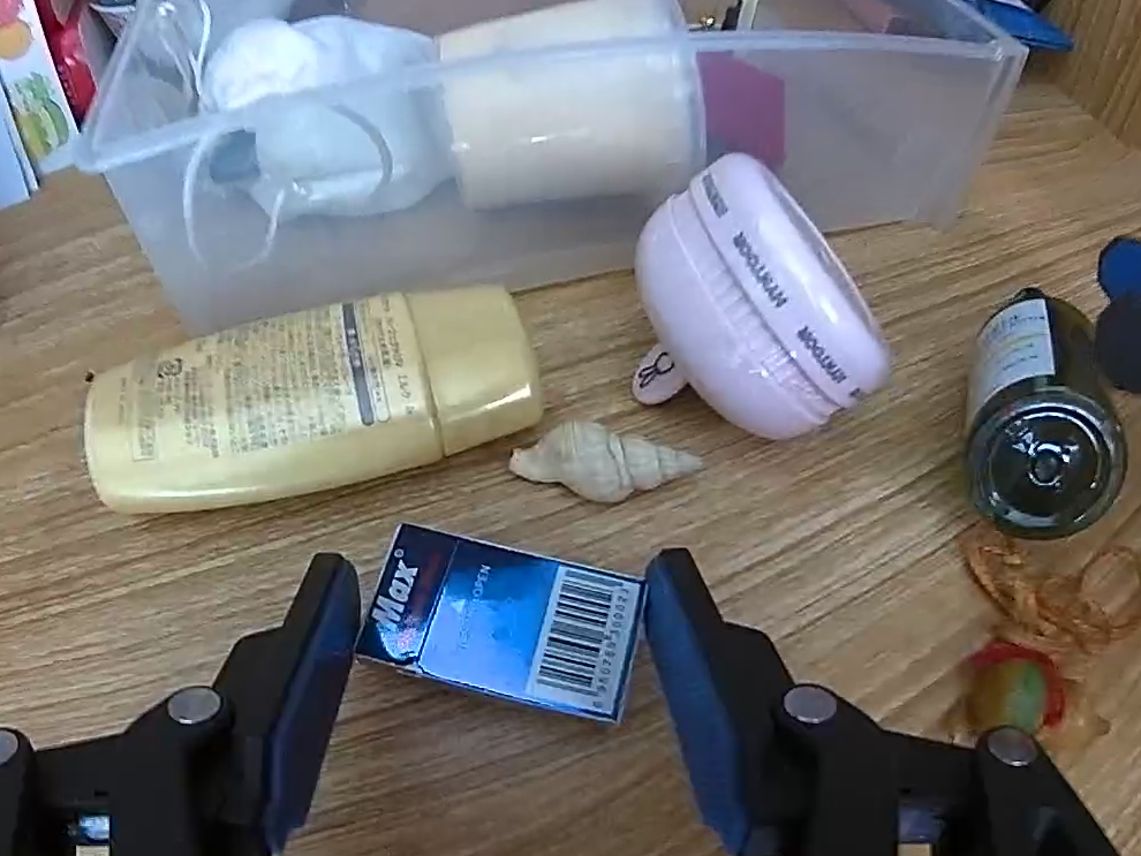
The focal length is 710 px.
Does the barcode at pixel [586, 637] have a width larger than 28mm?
No

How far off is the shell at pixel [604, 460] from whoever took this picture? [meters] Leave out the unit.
0.148

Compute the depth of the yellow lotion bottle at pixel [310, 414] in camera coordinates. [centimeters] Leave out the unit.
14.2

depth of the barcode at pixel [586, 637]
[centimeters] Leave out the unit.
11.5

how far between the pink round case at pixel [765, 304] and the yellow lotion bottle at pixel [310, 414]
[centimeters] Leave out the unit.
9.2

